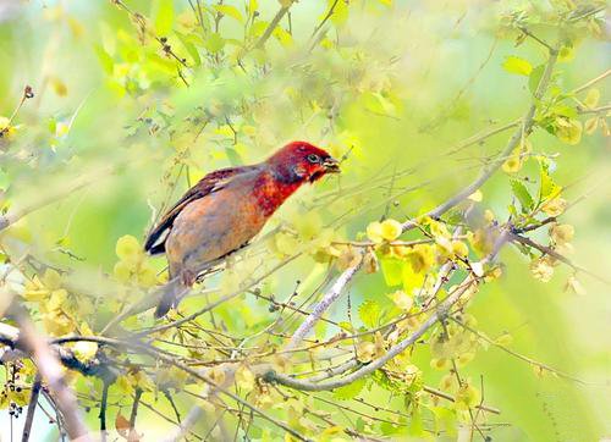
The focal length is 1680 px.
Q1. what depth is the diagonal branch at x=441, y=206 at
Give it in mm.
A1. 1020 millimetres.

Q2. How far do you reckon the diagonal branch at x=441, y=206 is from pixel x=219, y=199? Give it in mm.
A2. 153 millimetres.

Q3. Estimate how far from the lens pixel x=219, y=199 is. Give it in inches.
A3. 42.7 inches.

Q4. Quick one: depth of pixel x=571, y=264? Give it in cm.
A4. 100.6 centimetres.

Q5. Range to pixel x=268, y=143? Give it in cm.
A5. 105.6 centimetres.

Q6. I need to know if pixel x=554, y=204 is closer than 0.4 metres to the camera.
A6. No.

